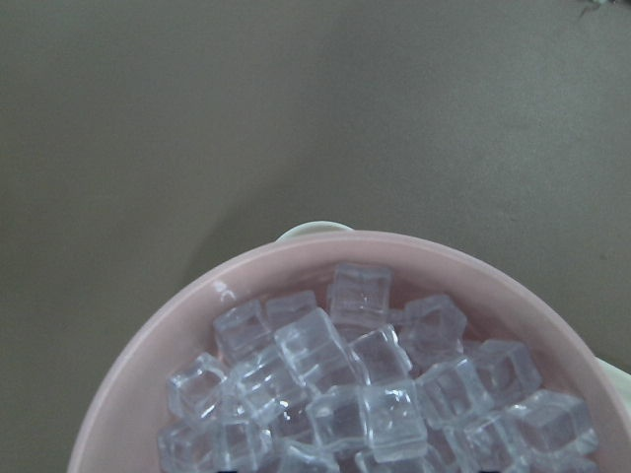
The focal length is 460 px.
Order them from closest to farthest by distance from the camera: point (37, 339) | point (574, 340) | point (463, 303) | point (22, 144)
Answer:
point (574, 340) < point (463, 303) < point (37, 339) < point (22, 144)

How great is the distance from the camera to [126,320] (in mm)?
267

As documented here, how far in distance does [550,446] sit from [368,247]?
0.104 m

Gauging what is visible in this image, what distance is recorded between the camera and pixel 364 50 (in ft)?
0.957

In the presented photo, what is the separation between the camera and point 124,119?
28.8 cm

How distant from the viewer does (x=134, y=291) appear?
0.270 meters

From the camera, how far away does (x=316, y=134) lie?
0.929 feet

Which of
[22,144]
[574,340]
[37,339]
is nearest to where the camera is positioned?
[574,340]

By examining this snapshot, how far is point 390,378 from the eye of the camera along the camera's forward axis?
19.1 centimetres

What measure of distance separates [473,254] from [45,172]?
0.267m

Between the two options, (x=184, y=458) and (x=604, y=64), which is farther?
(x=604, y=64)

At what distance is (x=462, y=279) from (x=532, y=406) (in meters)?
0.058

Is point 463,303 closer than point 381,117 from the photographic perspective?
Yes

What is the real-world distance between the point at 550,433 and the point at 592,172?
0.168 m

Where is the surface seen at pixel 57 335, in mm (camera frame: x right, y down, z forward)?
(-152, 59, 267)

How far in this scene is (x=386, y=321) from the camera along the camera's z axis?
20.4 centimetres

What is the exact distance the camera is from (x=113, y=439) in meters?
0.173

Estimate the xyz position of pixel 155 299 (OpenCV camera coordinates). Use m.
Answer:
(-0.095, 0.038, 0.269)

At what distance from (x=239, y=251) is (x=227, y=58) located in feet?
0.413

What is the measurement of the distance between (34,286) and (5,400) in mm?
67

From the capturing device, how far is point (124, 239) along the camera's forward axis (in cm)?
27.5

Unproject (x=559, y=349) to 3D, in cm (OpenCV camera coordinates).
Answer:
(9.0, 4.2, 16.9)
